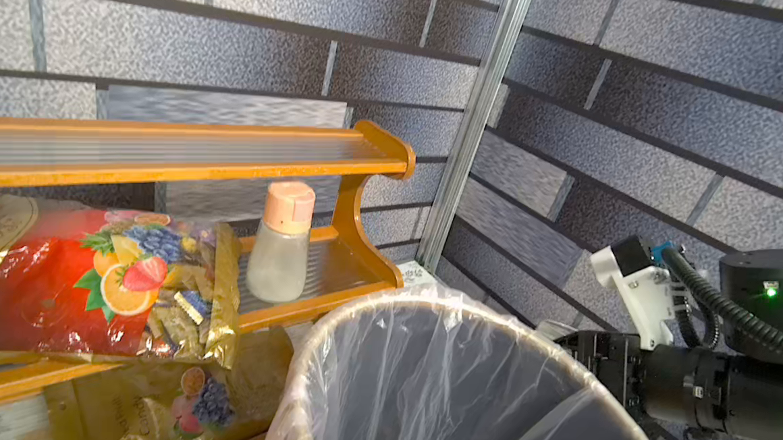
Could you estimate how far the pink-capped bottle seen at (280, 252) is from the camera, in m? The pink-capped bottle seen at (280, 252) sits about 0.463 m away.
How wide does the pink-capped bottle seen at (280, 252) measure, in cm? 5.3 cm, roughly.
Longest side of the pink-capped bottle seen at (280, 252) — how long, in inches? It's about 4.8 in long.
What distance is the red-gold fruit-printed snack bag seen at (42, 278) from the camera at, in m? It's about 0.350 m away.
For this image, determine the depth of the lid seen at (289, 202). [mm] 437 mm.
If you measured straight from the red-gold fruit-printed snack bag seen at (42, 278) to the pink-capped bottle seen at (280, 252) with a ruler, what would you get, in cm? The distance is about 20.3 cm.
